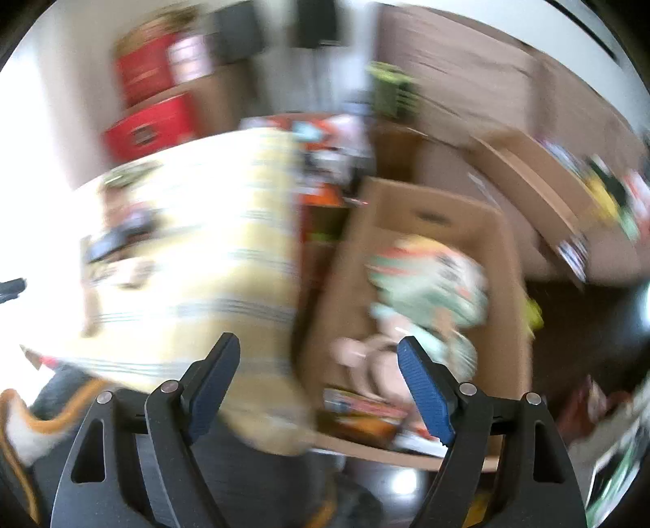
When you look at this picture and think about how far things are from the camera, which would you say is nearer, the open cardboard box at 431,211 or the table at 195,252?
the table
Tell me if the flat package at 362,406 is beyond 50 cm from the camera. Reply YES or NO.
NO
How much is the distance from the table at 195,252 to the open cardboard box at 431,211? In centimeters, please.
approximately 38 cm
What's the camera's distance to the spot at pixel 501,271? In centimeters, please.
approximately 30 cm
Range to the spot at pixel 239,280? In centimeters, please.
approximately 19 cm
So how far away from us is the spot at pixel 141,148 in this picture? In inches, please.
approximately 23 in
